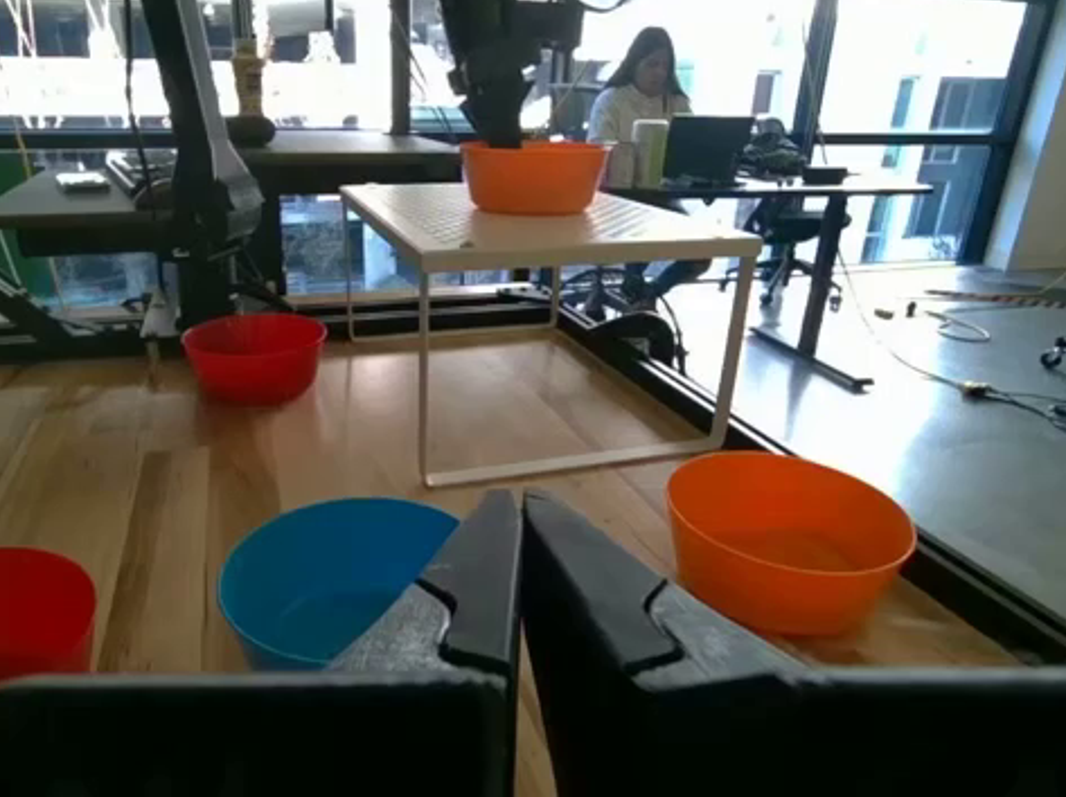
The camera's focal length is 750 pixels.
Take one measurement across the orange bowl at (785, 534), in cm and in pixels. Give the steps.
True size: about 11.1 cm
Edge pixels: (666, 484), (884, 593)
Apparent size = sqrt((884 - 666)^2 + (593 - 484)^2) = 244 px
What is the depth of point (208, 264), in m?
0.704
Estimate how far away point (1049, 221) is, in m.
4.026
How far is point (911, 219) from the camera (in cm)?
404.6
